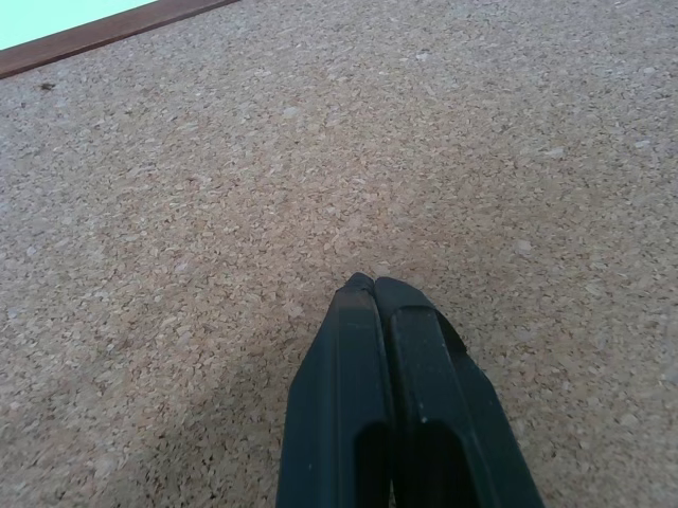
**Question:** Could you estimate how far the spot at pixel (287, 359) is from the camera? Answer in a sentence.
**Answer:** The spot at pixel (287, 359) sits about 9.6cm away.

**Question:** Could you estimate how far the spot at pixel (18, 92) is from the camera? Answer in a sentence.
**Answer:** The spot at pixel (18, 92) sits about 15.9cm away.

**Question:** Could you estimate how far the spot at pixel (232, 465) is from the camera? Answer in a sentence.
**Answer:** The spot at pixel (232, 465) sits about 8.6cm away.

**Question:** Could you estimate how far the spot at pixel (478, 65) is from the camera? Answer in a sentence.
**Answer:** The spot at pixel (478, 65) sits about 14.4cm away.

**Question:** Could you estimate how far the spot at pixel (632, 274) is from the camera? Answer in a sentence.
**Answer:** The spot at pixel (632, 274) sits about 9.9cm away.

**Question:** Could you estimate how far the spot at pixel (560, 141) is from the camera? Answer in a sentence.
**Answer:** The spot at pixel (560, 141) sits about 12.3cm away.

**Question:** Next, the distance between the spot at pixel (18, 92) and the spot at pixel (632, 274). Tell me briefly.
**Answer:** About 21.5cm apart.

**Question:** How much is the distance from the spot at pixel (560, 141) to the spot at pixel (23, 169)? Tell me briefly.
**Answer:** Close to 17.1cm.

